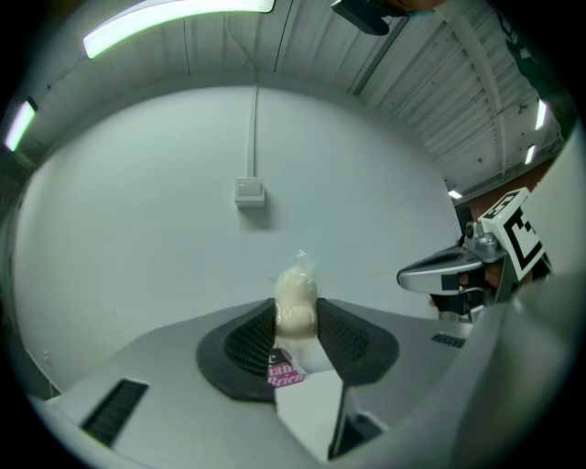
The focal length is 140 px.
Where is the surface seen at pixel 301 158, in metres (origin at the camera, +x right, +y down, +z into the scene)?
(0.036, -0.306, 0.514)

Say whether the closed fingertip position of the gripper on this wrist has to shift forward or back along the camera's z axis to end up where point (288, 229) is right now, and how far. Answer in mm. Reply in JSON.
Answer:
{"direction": "forward", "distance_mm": 320}

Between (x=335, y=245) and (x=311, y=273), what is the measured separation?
0.421 ft

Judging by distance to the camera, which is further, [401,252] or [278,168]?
[401,252]

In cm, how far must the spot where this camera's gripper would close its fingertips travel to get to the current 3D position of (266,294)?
29.4

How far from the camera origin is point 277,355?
0.29 meters

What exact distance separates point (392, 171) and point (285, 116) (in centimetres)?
67.1

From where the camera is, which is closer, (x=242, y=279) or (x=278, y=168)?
(x=242, y=279)

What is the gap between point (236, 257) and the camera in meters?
0.37

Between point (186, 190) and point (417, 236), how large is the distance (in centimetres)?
105.4

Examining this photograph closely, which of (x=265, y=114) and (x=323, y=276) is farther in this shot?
(x=265, y=114)

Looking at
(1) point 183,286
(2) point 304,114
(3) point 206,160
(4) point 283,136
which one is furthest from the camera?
(2) point 304,114

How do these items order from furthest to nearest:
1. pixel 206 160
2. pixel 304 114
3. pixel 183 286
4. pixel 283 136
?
1. pixel 304 114
2. pixel 283 136
3. pixel 206 160
4. pixel 183 286

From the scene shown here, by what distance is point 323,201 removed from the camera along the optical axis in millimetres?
487

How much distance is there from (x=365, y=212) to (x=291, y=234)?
0.33 m

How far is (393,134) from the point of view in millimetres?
859

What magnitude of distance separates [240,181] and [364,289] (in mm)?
551

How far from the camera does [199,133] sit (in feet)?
1.42

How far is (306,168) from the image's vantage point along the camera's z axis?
50.7cm

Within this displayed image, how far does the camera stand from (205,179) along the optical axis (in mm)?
399

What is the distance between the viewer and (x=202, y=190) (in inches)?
15.34

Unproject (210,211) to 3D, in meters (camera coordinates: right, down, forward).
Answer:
(-0.252, -0.069, 0.381)

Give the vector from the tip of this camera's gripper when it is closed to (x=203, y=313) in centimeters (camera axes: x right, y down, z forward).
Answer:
(-25.5, 16.9, 20.1)

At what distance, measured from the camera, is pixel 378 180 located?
0.61 meters

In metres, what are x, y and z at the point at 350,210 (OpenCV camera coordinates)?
(0.223, -0.091, 0.509)

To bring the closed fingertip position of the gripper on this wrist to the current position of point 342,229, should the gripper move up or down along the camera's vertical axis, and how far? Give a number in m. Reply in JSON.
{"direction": "up", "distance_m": 0.069}

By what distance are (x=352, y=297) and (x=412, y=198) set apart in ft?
2.36
